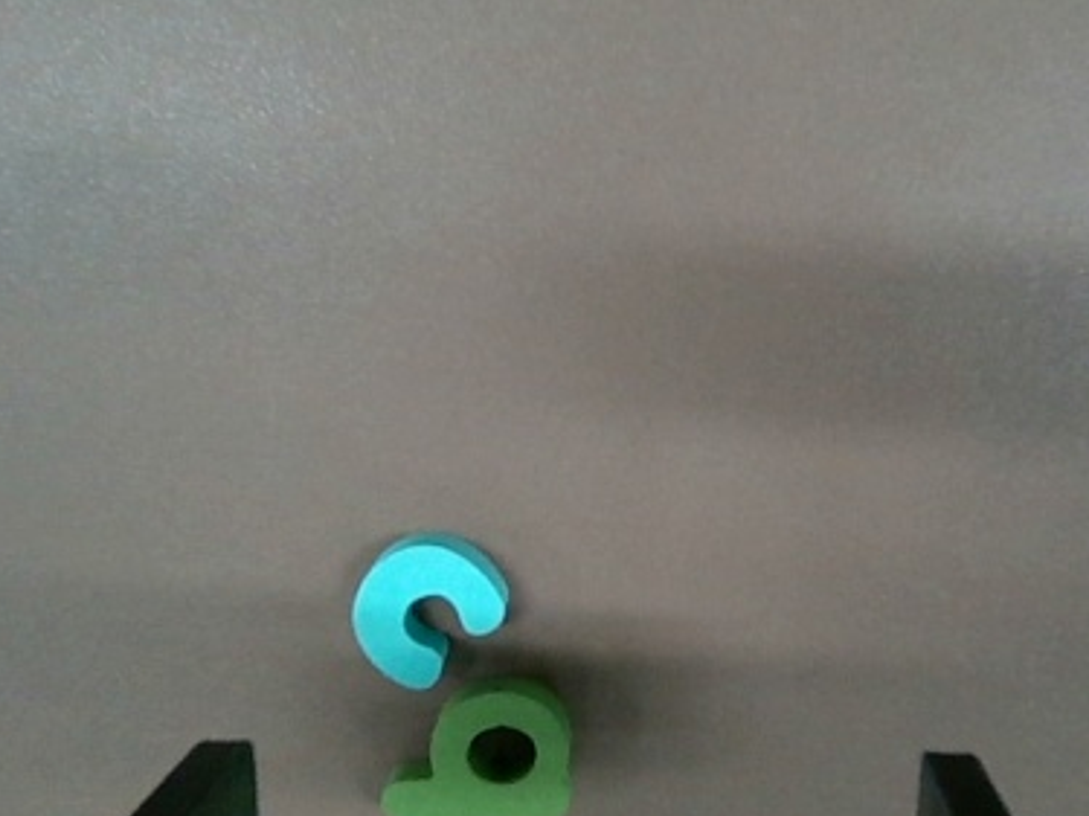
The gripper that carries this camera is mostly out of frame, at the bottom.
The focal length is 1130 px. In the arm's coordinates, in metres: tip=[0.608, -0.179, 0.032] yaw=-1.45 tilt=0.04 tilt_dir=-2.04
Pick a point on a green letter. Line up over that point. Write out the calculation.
Green letter: pixel (489, 756)
Going straight down, the gripper lands at: (595, 705)
Error right in the image ~ -0.019 m
Error up in the image ~ -0.009 m
Image right, in the arm's axes = (cos(yaw), sin(yaw)) = (cos(-1.45), sin(-1.45)) = (0.121, -0.993)
Image up, in the arm's axes = (-sin(yaw), cos(yaw)) = (0.993, 0.121)
Move = error right * image right + error up * image up = -0.019 * (0.121, -0.993) + (-0.009) * (0.993, 0.121) = (-0.011, 0.018) m
Goal = tip + move = (0.608, -0.179) + (-0.011, 0.018) = (0.597, -0.161) m
Length of the move = sqrt((-0.011)**2 + 0.018**2) = 0.021 m
Lined up before moving (within 0.02 m)? 0.021 >= 0.02, so no
